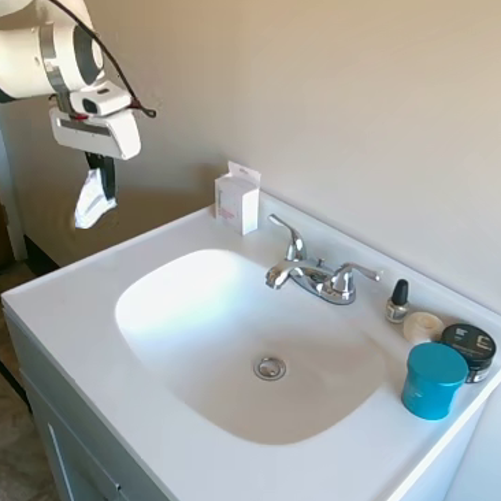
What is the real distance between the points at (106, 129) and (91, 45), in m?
0.153
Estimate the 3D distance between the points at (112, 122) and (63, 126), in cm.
15.1
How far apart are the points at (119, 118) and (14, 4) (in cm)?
29.8
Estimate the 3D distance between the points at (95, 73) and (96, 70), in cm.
0.5
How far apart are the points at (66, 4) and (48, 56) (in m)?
0.107
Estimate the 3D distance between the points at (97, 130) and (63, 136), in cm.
10.6
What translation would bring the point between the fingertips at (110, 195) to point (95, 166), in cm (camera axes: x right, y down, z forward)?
-1.8, -4.8, -3.7
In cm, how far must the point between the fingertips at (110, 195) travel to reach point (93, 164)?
6.6
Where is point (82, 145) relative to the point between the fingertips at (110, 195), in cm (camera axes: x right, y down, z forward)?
-3.3, -8.2, -5.9
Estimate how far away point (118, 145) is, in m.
0.880
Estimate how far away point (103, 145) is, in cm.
90.7
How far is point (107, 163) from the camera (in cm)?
95.5
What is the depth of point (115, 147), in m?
0.888
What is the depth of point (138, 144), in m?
0.898
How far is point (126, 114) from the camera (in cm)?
87.6
